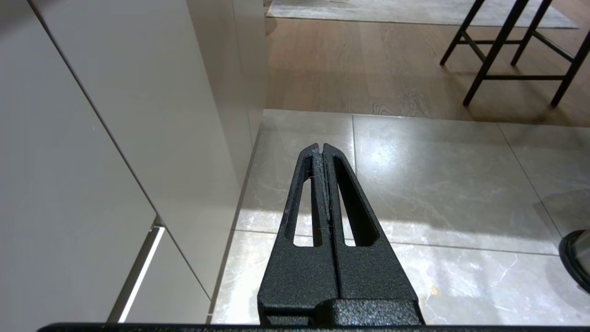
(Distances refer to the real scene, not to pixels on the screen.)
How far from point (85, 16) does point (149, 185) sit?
0.636 feet

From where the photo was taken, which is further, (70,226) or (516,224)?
(516,224)

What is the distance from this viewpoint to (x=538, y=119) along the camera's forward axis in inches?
51.14

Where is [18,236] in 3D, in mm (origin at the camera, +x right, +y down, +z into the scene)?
(-195, 45, 208)

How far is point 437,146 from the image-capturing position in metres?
1.179

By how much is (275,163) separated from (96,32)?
2.807 feet

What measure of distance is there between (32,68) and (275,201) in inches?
32.04

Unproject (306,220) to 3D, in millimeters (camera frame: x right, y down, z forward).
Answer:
(34, 152, 940)

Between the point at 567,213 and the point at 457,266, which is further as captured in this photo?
the point at 567,213

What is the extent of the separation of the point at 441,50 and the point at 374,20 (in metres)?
0.526

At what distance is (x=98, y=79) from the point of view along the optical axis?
0.270m

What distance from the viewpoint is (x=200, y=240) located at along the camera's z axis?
0.579 metres

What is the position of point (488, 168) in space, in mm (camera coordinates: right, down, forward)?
(712, -14, 1098)

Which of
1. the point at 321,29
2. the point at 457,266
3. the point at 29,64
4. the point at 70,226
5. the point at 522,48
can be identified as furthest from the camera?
the point at 321,29

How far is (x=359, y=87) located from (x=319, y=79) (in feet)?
0.672

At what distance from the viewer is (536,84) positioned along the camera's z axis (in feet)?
4.887

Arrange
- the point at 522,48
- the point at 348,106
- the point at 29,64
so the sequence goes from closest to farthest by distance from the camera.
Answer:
the point at 29,64, the point at 348,106, the point at 522,48

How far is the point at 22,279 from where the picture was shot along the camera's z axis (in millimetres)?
215

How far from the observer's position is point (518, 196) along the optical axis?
101.0 centimetres

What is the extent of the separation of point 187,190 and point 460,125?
1198 mm

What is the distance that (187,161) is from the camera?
0.490 meters

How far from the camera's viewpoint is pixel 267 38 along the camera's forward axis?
1.840 m
